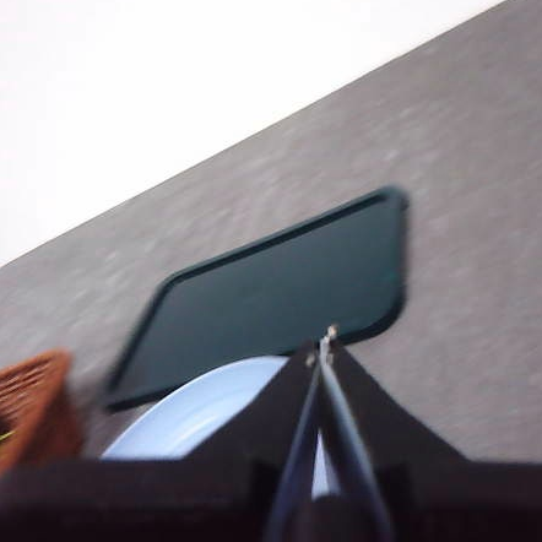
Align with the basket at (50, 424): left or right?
Left.

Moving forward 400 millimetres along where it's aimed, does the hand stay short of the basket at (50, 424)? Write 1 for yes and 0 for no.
0

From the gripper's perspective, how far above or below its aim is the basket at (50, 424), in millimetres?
Down: 177 millimetres.

